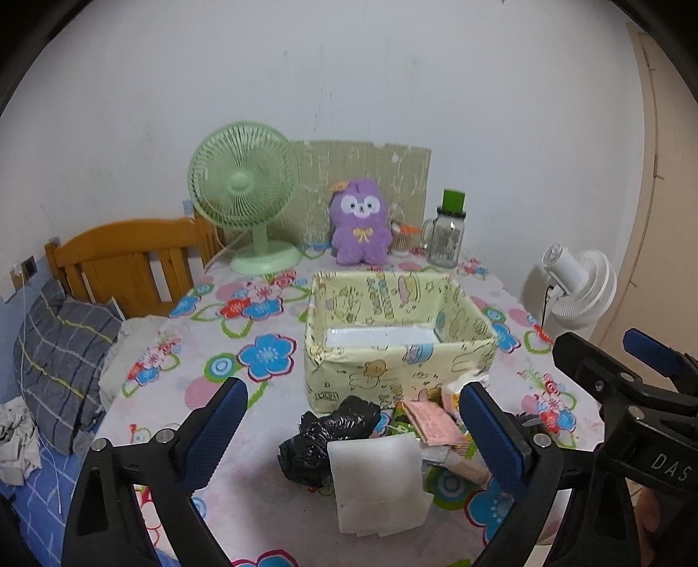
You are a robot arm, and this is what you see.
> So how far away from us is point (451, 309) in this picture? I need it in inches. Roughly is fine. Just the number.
14
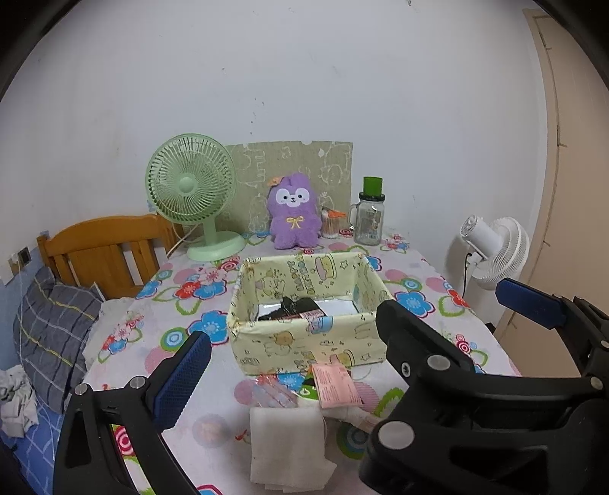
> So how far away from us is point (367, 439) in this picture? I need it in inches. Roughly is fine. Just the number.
8
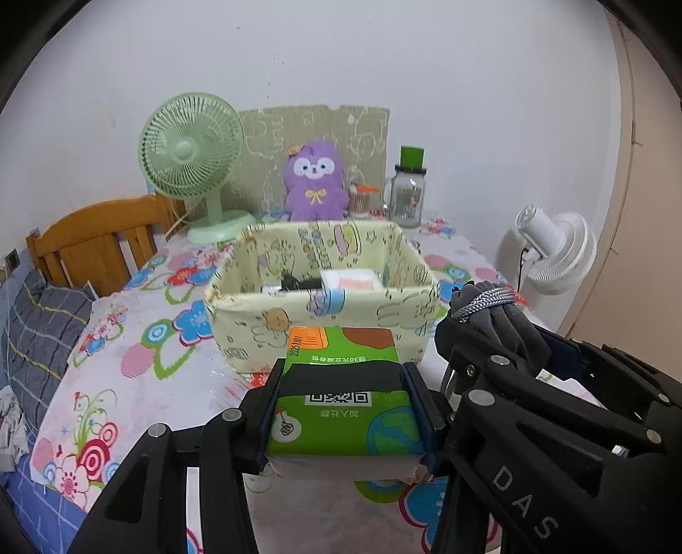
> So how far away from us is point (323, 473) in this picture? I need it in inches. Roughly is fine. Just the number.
3
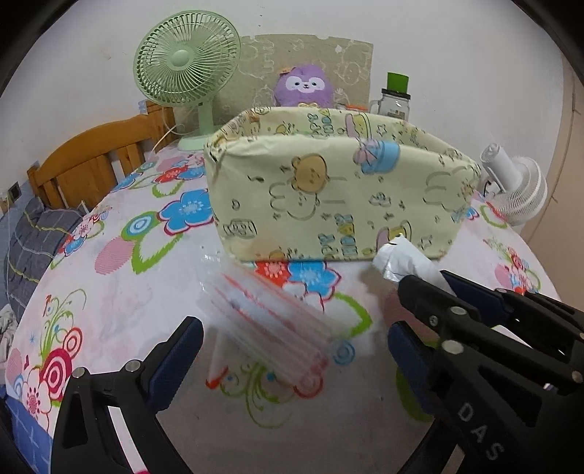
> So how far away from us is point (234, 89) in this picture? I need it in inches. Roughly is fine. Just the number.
18
